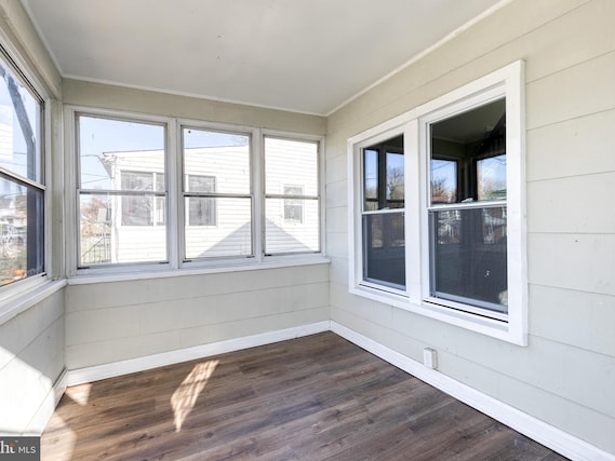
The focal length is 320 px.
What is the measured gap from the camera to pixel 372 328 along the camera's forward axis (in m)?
3.21

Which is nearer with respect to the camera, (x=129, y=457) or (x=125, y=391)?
(x=129, y=457)

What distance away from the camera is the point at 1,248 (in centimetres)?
179

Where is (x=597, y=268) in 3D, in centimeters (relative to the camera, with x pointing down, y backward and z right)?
(19, -161, 148)

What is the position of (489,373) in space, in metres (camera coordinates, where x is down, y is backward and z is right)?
(0.97, -2.15, 1.23)

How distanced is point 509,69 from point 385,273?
1922 mm

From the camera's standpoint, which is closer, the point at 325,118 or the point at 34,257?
the point at 34,257

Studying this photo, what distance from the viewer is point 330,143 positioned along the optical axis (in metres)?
3.86

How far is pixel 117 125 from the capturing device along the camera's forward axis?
3010 millimetres

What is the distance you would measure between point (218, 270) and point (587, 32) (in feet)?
10.6

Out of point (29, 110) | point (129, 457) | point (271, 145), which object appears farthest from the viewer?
point (271, 145)

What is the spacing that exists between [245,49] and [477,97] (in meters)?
1.74

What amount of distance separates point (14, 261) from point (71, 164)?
1161 mm

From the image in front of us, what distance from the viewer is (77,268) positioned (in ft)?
9.34

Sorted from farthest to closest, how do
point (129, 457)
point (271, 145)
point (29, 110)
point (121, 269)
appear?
point (271, 145), point (121, 269), point (29, 110), point (129, 457)

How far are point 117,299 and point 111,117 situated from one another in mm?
1681

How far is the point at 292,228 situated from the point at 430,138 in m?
1.85

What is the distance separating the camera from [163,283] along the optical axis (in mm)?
3076

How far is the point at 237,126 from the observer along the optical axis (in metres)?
3.46

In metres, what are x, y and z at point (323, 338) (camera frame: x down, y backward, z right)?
(1.23, -3.62, 0.19)

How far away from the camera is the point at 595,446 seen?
1.65m

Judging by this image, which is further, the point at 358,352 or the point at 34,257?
the point at 358,352

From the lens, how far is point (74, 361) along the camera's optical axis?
2733 mm
